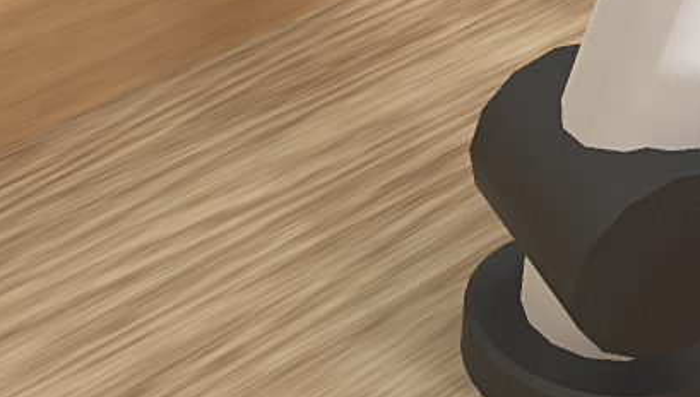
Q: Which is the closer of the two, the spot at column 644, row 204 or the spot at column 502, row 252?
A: the spot at column 644, row 204
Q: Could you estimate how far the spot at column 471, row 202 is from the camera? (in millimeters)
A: around 826 millimeters
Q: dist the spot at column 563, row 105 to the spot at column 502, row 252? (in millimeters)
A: around 118 millimeters
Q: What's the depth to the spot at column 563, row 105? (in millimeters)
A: around 640 millimeters
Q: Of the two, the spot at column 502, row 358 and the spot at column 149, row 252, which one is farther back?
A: the spot at column 149, row 252
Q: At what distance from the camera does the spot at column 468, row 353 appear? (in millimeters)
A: around 701 millimeters
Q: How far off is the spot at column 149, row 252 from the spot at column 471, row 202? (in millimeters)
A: around 187 millimeters
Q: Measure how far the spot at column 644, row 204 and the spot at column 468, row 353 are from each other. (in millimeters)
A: around 146 millimeters
